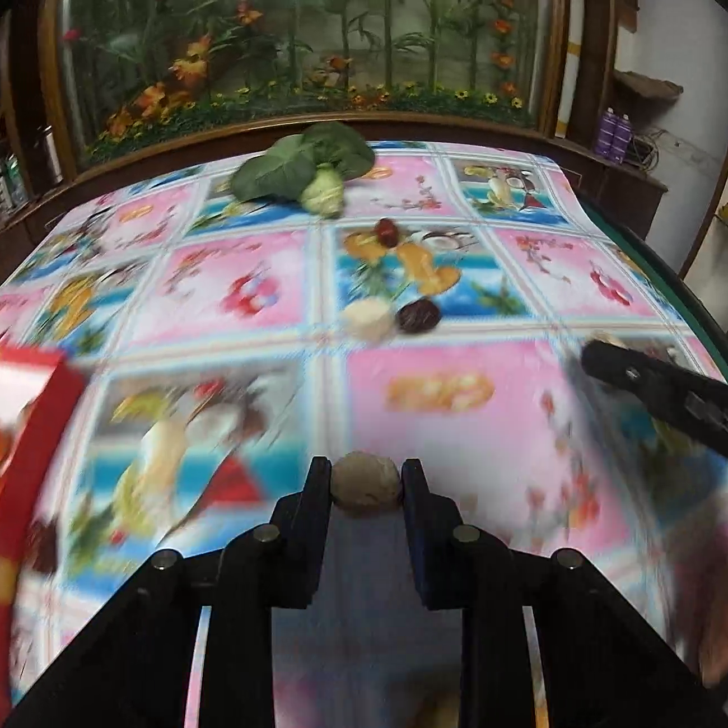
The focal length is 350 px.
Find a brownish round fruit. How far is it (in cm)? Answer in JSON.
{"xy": [365, 488], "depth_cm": 11.8}
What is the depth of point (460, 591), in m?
0.06
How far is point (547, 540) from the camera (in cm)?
11.4
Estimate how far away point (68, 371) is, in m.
0.14
